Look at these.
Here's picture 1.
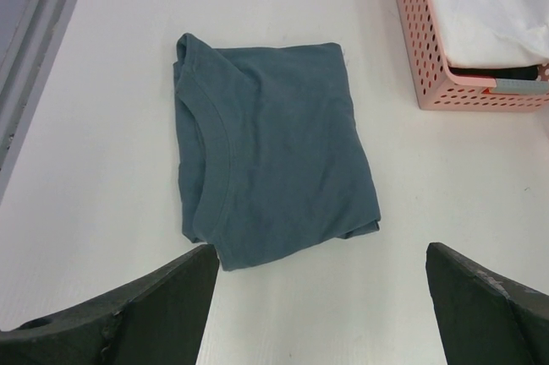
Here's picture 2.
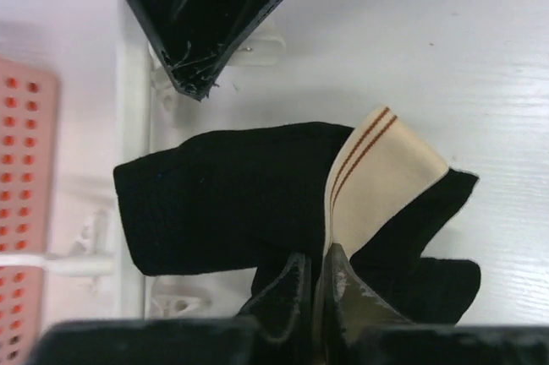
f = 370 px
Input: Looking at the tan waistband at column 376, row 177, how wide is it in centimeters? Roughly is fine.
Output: 5 cm.
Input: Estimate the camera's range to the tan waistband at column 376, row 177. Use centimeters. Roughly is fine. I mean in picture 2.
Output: 15 cm.
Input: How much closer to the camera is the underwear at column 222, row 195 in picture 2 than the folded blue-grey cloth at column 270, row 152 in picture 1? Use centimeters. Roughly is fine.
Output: 25 cm.
